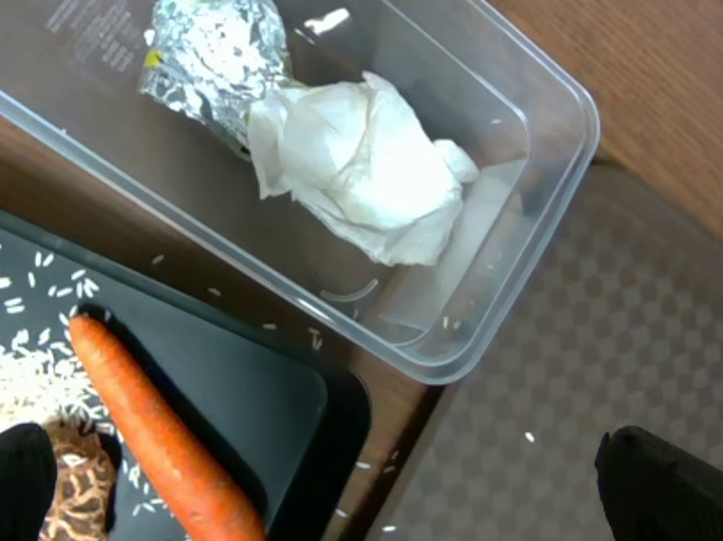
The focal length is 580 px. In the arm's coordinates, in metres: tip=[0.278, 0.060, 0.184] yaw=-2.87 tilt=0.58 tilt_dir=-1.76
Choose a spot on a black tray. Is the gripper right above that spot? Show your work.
Black tray: pixel (275, 406)
Where the gripper would land: (216, 341)
Offset right in the image ≈ 0.029 m
Offset up in the image ≈ -0.033 m
Image right, in the arm's axes = (cos(yaw), sin(yaw)) = (cos(-2.87), sin(-2.87)) = (-0.963, -0.268)
Image up, in the arm's axes = (-sin(yaw), cos(yaw)) = (0.268, -0.963)
Move = offset right × image right + offset up × image up = 0.029 × (-0.963, -0.268) + (-0.033) × (0.268, -0.963) = (-0.037, 0.024) m
New position = tip + move = (0.278, 0.060) + (-0.037, 0.024) = (0.241, 0.084) m
Distance to move = √((-0.037)² + 0.024²) = 0.044 m
Lined up (within 0.02 m)? 0.044 ≥ 0.02, so no
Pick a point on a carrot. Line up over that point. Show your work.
Carrot: pixel (214, 511)
Where the gripper would land: (216, 341)
Offset right in the image ≈ -0.001 m
Offset up in the image ≈ -0.072 m
Image right, in the arm's axes = (cos(yaw), sin(yaw)) = (cos(-2.87), sin(-2.87)) = (-0.963, -0.268)
Image up, in the arm's axes = (-sin(yaw), cos(yaw)) = (0.268, -0.963)
Move = offset right × image right + offset up × image up = -0.001 × (-0.963, -0.268) + (-0.072) × (0.268, -0.963) = (-0.018, 0.070) m
New position = tip + move = (0.278, 0.060) + (-0.018, 0.070) = (0.260, 0.130) m
Distance to move = √((-0.018)² + 0.070²) = 0.072 m
Lined up before the move (within 0.02 m)? 0.072 ≥ 0.02, so no
